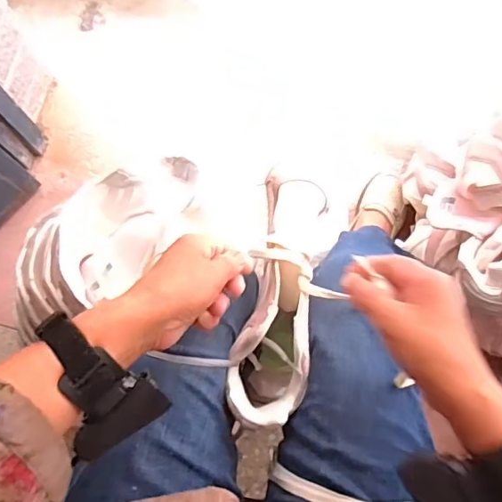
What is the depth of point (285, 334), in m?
0.451
